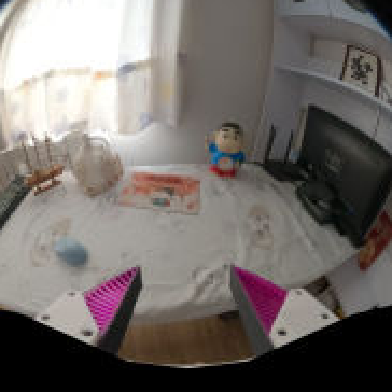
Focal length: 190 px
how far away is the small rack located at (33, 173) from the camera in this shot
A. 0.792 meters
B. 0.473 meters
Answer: B.
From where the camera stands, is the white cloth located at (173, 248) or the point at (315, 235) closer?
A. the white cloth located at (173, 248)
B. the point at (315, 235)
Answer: A.
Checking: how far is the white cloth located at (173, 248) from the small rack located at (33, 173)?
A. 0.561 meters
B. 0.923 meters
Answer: A.
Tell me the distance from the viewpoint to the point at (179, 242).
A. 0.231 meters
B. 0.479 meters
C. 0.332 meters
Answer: B.
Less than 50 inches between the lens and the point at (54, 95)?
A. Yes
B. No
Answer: A.
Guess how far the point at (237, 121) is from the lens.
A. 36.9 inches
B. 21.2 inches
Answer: A.
